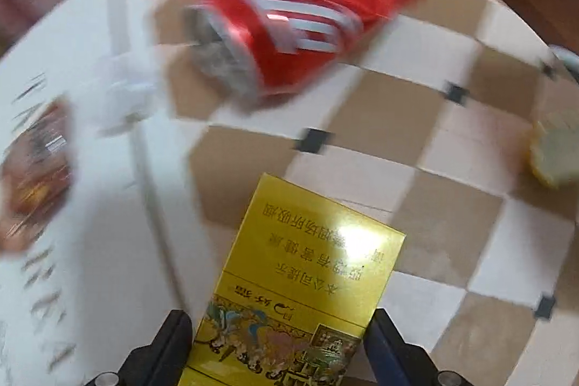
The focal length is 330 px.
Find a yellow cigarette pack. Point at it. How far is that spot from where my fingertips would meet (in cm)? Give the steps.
Where the fingertips would meet: pixel (275, 314), depth ≈ 13.1 cm
Yellow cigarette pack: pixel (308, 269), depth ≈ 11.3 cm
Forward = object depth − fingertip depth = 11.3 − 13.1 = -1.8 cm
Right of the fingertips ≈ 1.1 cm
Down from the fingertips ≈ -2.1 cm
Total distance = √(forward² + right² + down²) = √((-1.8)² + 1.1² + (-2.1)²) = 3.0 cm
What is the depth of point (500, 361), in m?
0.100
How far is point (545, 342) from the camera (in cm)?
9.8
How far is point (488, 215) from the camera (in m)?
0.111
